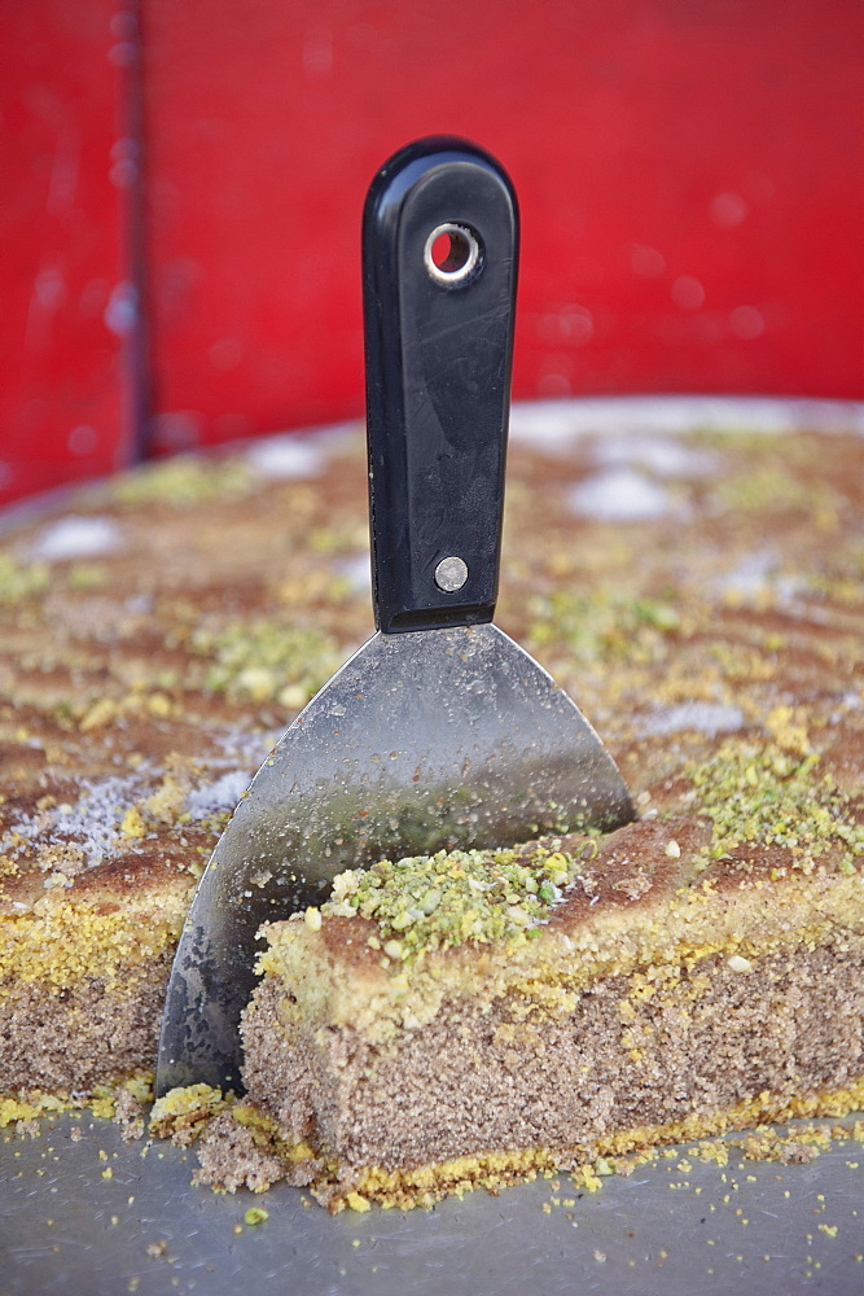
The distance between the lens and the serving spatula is 40.4 cm.
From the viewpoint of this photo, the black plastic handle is 37.5 cm away.
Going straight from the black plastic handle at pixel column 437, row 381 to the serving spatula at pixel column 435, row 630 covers 5.8 cm.
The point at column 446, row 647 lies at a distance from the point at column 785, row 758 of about 10.4 cm.
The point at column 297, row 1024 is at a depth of 38.7 cm.
